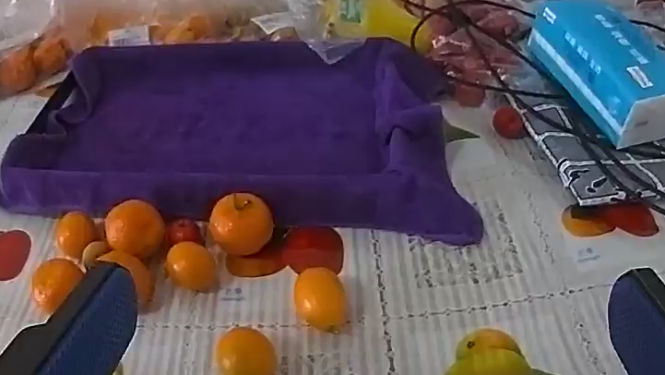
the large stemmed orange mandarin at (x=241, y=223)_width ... 4.2 cm
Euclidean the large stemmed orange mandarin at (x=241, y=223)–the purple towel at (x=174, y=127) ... 17.2 cm
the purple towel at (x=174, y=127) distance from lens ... 49.7 cm
